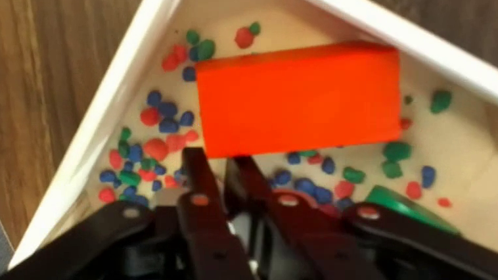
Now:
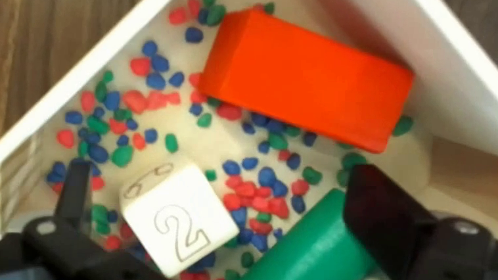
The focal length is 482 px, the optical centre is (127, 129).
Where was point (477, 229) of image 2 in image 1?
on the gripper
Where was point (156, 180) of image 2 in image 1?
hidden
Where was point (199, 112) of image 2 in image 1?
hidden
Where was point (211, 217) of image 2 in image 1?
hidden
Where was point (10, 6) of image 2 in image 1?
[35, 93]
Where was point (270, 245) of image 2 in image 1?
hidden
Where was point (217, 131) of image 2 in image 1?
hidden
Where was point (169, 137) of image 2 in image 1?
hidden
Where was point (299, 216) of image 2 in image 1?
hidden
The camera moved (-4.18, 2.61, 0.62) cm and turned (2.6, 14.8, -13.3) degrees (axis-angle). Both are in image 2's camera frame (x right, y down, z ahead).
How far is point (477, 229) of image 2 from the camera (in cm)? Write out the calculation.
Same point in image 1: it moves with the camera, so can't triangulate
Estimated depth: about 11.4 cm
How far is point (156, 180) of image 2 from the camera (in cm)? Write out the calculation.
Same point in image 1: hidden, so can't triangulate
Estimated depth: about 17.5 cm
